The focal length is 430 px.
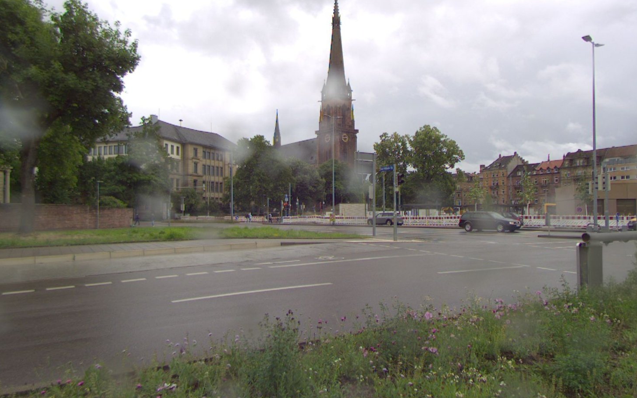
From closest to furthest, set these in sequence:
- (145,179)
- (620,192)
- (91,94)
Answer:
1. (91,94)
2. (620,192)
3. (145,179)

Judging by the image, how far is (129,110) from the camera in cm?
5917

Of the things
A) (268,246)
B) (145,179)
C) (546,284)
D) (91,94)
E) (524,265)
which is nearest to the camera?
(546,284)

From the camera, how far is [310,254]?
41.9ft

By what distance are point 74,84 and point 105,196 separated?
3282 cm

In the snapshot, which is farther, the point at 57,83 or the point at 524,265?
the point at 57,83

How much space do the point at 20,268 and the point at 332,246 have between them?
10974 mm

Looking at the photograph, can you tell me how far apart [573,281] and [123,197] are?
5621 centimetres

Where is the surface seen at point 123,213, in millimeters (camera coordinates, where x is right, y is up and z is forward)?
(-23058, -1659, 49782)

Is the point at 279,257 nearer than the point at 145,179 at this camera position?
Yes

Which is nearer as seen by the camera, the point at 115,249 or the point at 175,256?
the point at 115,249

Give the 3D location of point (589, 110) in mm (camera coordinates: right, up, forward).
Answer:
(18075, 5715, 29820)

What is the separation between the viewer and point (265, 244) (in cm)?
1595

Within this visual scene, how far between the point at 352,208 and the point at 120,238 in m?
48.6

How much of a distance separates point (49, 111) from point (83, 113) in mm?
1328

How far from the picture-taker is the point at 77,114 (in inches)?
722

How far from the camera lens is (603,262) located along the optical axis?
5.98 m

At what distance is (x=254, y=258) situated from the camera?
12.0 metres

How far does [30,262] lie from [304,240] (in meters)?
12.7

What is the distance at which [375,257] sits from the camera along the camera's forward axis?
39.0ft

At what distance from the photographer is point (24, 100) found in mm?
16563

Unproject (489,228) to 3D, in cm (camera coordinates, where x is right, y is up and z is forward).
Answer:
(1206, -201, 3131)

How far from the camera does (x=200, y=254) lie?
580 inches
